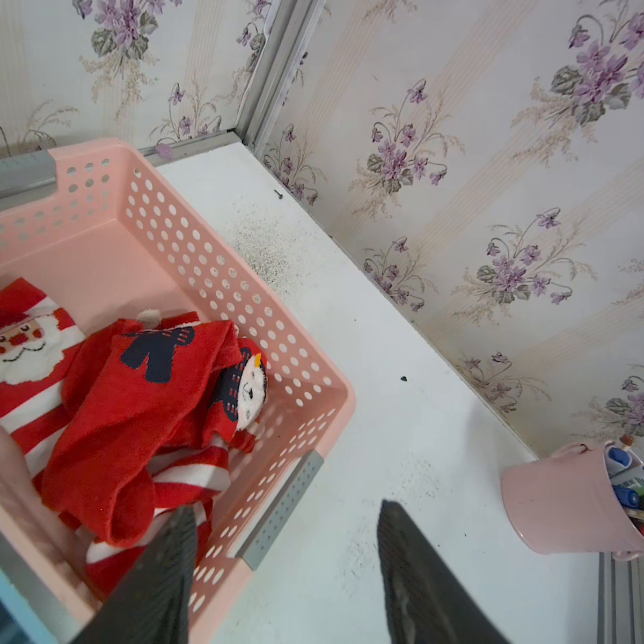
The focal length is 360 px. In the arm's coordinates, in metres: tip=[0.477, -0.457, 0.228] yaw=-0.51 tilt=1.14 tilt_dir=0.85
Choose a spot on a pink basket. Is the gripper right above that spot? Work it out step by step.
Pink basket: pixel (206, 262)
Where the gripper would land: (165, 566)
Gap right in the picture ≈ -0.015 m (measured parallel to the ground, though from here the point appears right of the landing spot)
Gap up in the picture ≈ 0.214 m
Picture right, in the arm's axes = (cos(yaw), sin(yaw)) = (cos(-0.51), sin(-0.51)) = (0.873, -0.488)
Picture up, in the arm's axes = (-sin(yaw), cos(yaw)) = (0.488, 0.873)
Move = gap right · picture right + gap up · picture up = -0.015 · (0.873, -0.488) + 0.214 · (0.488, 0.873) = (0.091, 0.194) m
New position = tip + move = (0.477, -0.457) + (0.091, 0.194) = (0.568, -0.263) m
Distance to move = √(0.091² + 0.194²) = 0.214 m
Lined up (within 0.02 m)? 0.214 ≥ 0.02, so no
